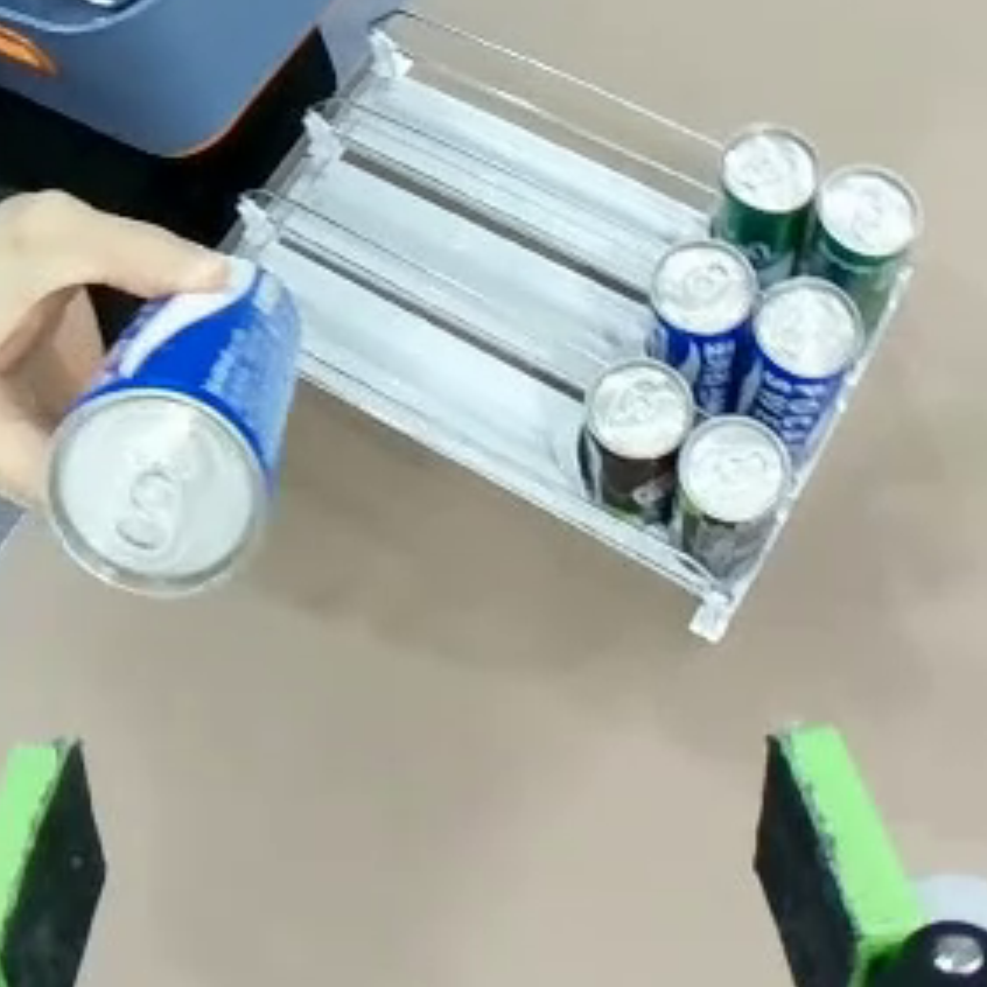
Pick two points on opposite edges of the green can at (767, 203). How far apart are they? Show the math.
Real size ≈ 4.4 cm
Opposite edges: (723, 197), (809, 209)
Apparent size = √((809 - 723)² + (209 - 197)²) = 87 px
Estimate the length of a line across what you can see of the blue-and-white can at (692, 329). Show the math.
Real size ≈ 4.4 cm
Opposite edges: (656, 329), (747, 329)
Apparent size = 747 - 656 = 91 px
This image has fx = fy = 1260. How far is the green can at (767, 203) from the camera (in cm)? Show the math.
Distance = focal length · real size / apparent size = 1260 · 4.4 / 87 = 63.7 cm
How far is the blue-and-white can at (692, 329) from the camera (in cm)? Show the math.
Distance = focal length · real size / apparent size = 1260 · 4.4 / 91 = 60.9 cm
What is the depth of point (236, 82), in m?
0.533
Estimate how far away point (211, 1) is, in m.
0.494
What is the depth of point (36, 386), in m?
0.425
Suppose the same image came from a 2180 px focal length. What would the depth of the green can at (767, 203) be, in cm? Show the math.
Distance = focal length · real size / apparent size = 2180 · 4.4 / 87 = 110.3 cm
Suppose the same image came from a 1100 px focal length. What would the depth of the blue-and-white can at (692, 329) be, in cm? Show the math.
Distance = focal length · real size / apparent size = 1100 · 4.4 / 91 = 53.2 cm
